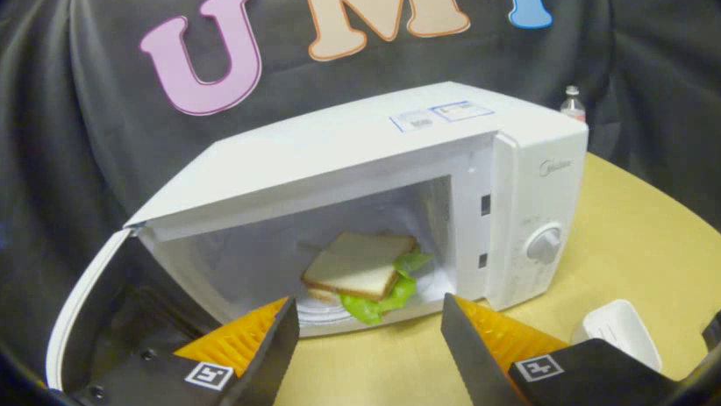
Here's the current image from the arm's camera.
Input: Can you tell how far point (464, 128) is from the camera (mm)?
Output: The camera is 207 millimeters from point (464, 128).
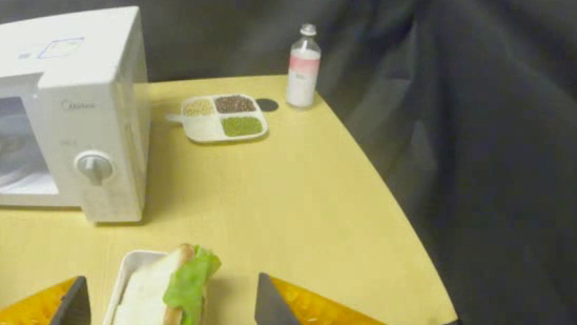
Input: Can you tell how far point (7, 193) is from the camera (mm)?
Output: The camera is 366 millimeters from point (7, 193).
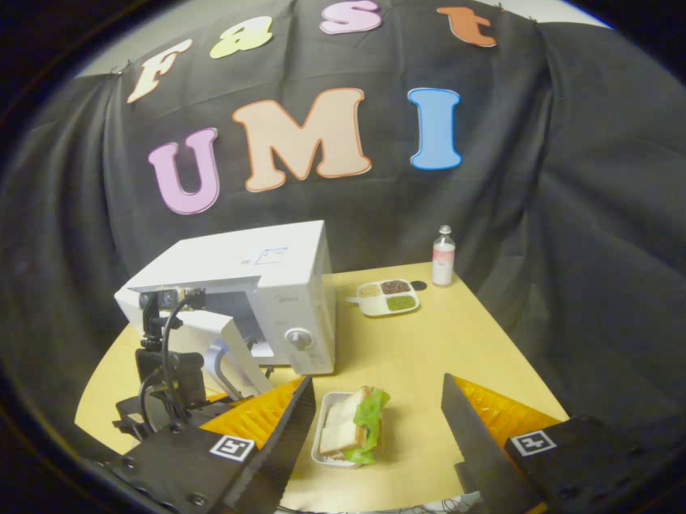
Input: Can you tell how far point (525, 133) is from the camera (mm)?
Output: The camera is 610 millimeters from point (525, 133).
